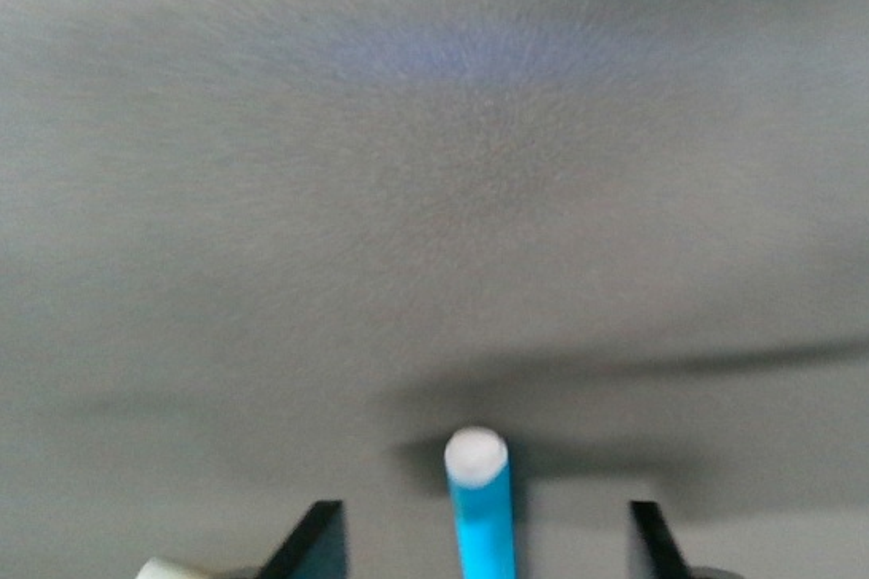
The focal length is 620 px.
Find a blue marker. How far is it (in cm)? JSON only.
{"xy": [475, 450], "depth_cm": 14.5}
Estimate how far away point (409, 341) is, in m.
0.136
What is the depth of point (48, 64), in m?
0.109
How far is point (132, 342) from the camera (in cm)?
15.0
